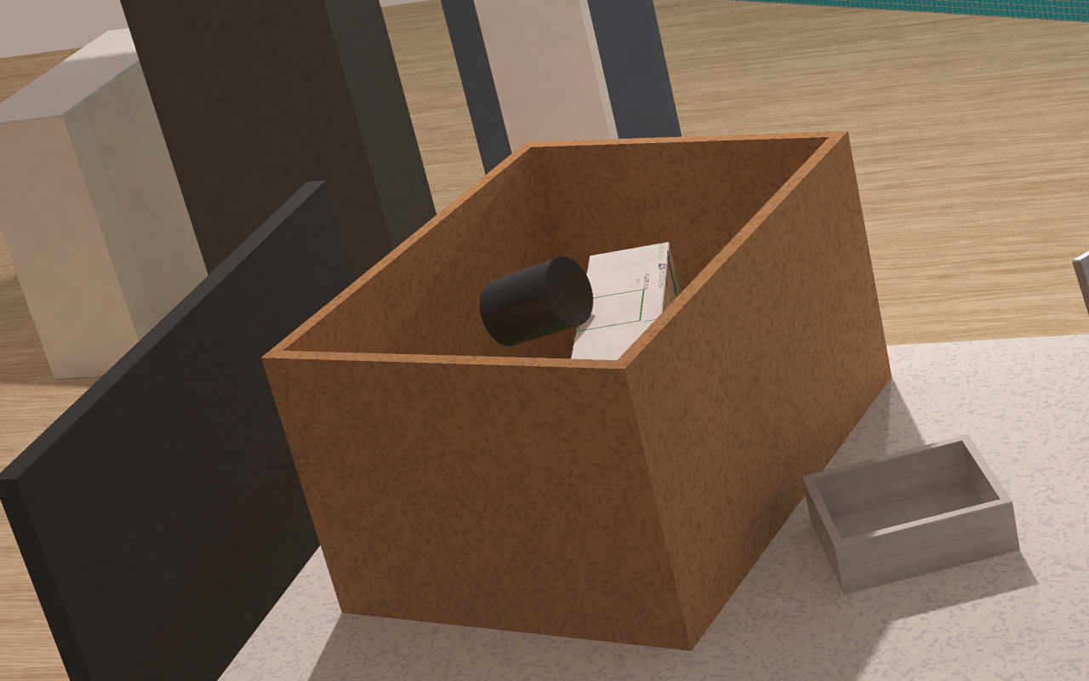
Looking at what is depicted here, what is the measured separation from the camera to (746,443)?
150.2 centimetres

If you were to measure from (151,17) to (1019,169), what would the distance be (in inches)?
68.89

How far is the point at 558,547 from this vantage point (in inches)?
57.03

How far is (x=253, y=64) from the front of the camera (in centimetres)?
373.6

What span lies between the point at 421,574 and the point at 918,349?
50.1 centimetres

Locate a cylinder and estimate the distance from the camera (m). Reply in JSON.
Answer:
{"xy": [536, 301], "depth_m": 1.535}

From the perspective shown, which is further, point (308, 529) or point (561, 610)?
point (308, 529)

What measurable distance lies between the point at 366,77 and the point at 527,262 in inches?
80.27

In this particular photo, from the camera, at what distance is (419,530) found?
1507 mm

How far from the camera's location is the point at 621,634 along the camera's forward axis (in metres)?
1.459

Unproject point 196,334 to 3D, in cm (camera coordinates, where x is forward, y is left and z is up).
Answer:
(169.4, 28.3, 0.4)

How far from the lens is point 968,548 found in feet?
4.753

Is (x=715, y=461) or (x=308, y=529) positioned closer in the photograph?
(x=715, y=461)

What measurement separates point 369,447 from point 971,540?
1.405 feet

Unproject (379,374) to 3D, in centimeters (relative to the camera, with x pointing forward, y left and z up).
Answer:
(145.3, 11.5, -2.3)

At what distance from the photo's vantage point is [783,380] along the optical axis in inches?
61.13

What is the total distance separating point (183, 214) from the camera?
4.439 metres

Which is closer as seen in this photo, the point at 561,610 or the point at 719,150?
the point at 561,610
